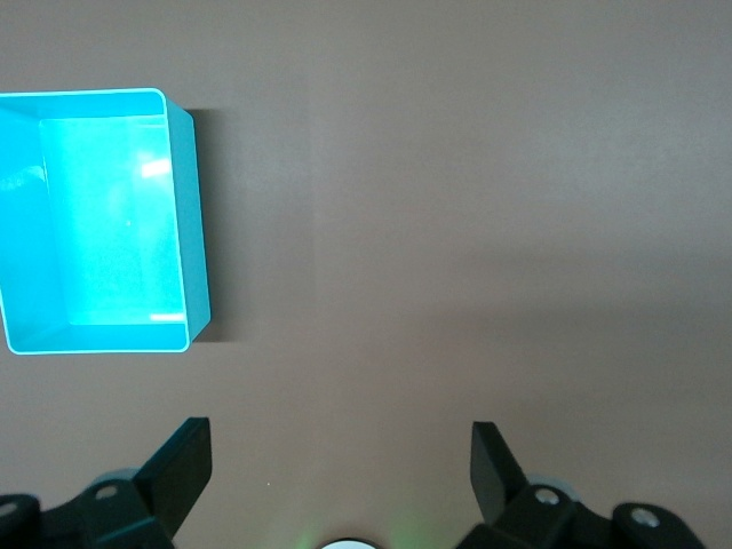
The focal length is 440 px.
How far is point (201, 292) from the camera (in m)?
0.624
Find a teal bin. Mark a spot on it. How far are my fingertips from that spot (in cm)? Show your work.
Where the fingertips would meet: at (341, 447), depth ≈ 16.4 cm
Teal bin: at (103, 260), depth ≈ 64.8 cm
Forward = object depth - fingertip depth = 64.8 - 16.4 = 48.4 cm
Right of the fingertips ≈ -38.2 cm
Down from the fingertips ≈ -9.1 cm
Distance = √(forward² + right² + down²) = √(48.4² + (-38.2)² + (-9.1)²) = 62.3 cm
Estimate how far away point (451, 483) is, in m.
0.701
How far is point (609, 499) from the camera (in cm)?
70.0
